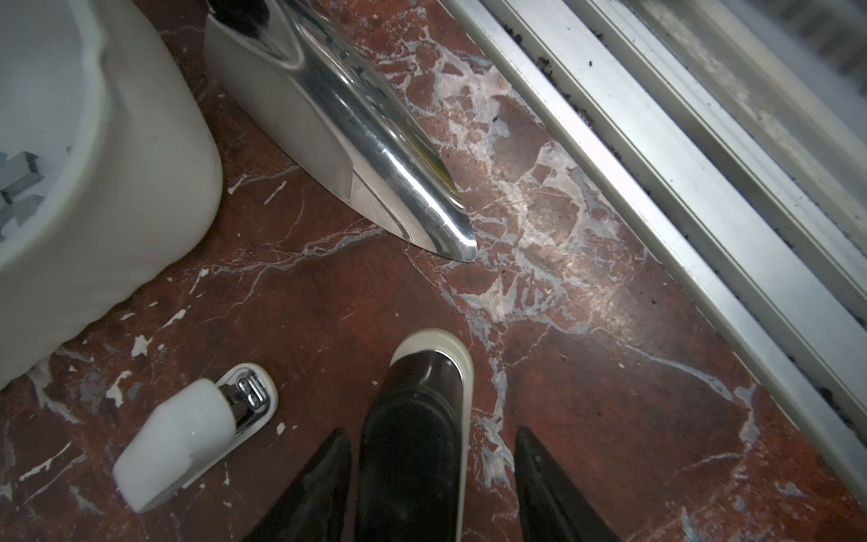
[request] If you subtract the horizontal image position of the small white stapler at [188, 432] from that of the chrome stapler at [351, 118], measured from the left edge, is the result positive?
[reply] Yes.
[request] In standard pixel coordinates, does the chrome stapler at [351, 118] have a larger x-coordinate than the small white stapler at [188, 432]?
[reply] Yes.
